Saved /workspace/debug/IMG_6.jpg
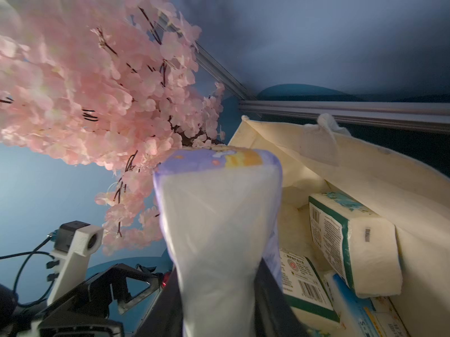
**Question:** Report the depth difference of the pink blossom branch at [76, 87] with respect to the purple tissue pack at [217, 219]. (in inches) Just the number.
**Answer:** 5.8

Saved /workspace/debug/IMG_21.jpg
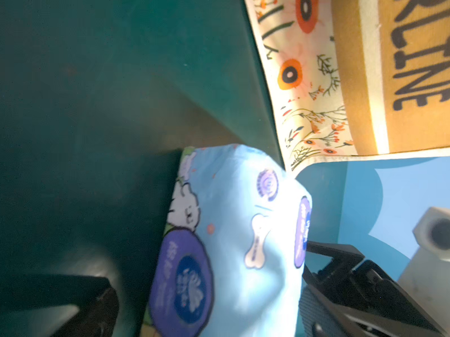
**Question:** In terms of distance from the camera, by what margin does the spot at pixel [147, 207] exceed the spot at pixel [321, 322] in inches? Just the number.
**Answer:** 1.0

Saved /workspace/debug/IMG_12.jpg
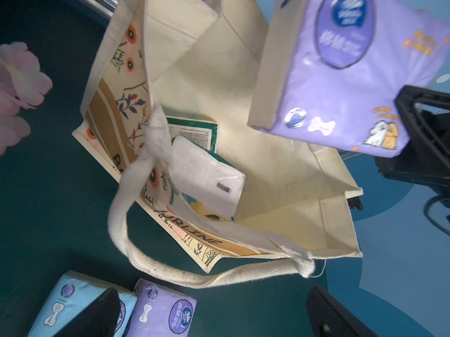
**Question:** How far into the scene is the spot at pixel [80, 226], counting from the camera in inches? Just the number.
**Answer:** 11.2

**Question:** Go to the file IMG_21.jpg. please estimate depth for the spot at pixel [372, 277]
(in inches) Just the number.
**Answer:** 7.8

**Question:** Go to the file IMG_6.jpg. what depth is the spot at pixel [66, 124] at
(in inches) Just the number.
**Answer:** 9.9

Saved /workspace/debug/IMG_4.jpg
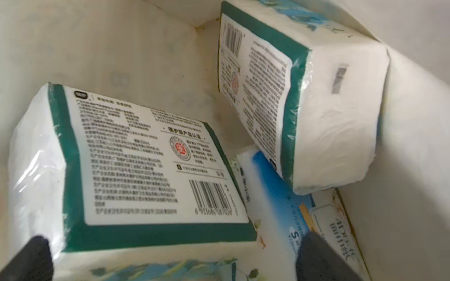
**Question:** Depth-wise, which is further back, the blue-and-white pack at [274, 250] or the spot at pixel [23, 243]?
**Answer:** blue-and-white pack at [274, 250]

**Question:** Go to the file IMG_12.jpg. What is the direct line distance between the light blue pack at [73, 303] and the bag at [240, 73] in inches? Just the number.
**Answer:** 13.6

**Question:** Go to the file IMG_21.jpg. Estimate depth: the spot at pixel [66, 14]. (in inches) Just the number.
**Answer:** 2.7

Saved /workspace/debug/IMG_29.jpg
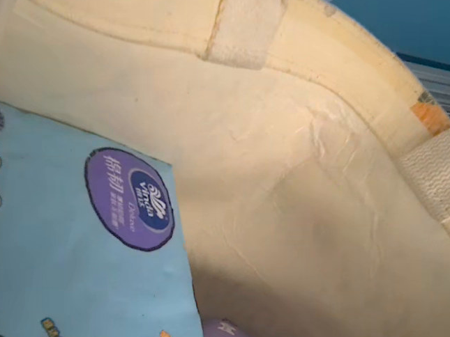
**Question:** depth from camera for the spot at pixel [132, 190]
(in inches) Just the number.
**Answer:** 7.3

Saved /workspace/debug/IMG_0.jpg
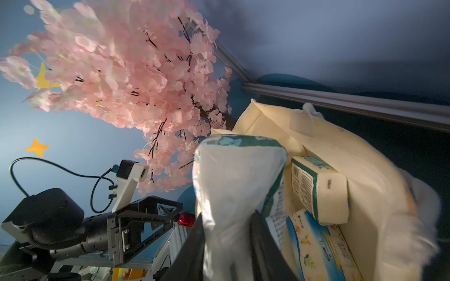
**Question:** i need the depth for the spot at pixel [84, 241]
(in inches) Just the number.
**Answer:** 10.3

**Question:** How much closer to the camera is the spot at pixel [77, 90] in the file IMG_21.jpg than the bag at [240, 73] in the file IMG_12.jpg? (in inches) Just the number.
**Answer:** 7.5

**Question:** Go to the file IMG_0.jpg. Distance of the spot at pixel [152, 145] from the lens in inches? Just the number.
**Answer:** 16.3

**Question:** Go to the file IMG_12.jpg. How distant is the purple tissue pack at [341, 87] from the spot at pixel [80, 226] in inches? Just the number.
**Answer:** 14.5

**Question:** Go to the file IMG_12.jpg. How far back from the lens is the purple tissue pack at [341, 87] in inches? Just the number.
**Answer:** 5.2

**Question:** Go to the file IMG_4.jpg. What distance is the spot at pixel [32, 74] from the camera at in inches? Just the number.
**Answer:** 7.4

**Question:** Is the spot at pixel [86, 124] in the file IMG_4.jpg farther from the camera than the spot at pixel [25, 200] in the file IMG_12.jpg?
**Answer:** no

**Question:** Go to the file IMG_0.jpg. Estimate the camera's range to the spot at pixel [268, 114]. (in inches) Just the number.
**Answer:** 10.6

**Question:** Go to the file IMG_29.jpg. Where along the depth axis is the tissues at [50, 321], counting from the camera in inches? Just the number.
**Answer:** 5.7

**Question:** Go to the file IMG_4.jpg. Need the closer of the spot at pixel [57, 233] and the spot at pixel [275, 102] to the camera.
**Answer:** spot at pixel [57, 233]

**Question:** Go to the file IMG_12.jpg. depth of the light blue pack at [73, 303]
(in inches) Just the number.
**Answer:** 8.5

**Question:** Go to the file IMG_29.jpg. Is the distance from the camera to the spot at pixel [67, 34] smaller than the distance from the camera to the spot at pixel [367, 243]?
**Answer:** yes

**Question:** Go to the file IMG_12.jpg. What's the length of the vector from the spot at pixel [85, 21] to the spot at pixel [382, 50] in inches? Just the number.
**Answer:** 19.3

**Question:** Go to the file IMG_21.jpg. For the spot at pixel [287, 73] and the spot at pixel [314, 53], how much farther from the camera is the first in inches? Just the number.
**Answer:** 1.1

